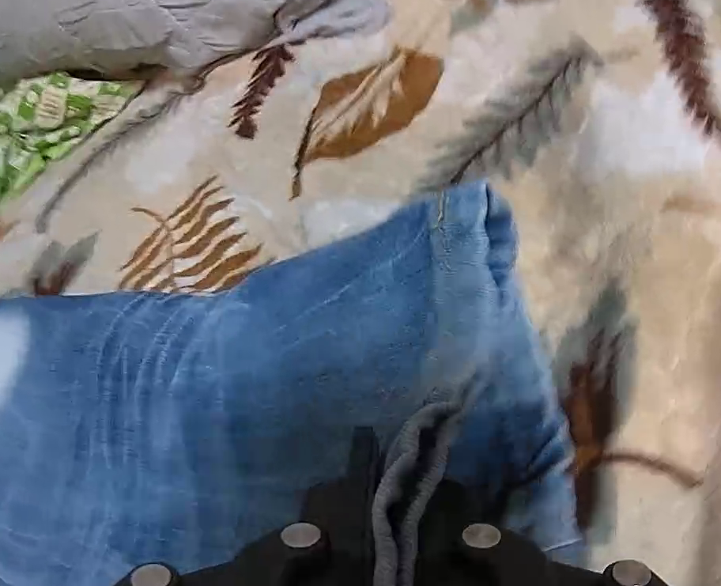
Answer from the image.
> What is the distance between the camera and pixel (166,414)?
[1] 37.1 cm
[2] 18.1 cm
[2]
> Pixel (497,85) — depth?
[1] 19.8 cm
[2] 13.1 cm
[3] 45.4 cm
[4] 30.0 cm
[4]
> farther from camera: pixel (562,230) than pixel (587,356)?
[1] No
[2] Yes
[2]
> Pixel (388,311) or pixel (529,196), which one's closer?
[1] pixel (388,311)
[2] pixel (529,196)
[1]
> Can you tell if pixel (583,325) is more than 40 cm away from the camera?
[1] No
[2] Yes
[1]
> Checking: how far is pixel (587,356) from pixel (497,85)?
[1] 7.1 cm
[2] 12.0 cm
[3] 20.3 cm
[3]
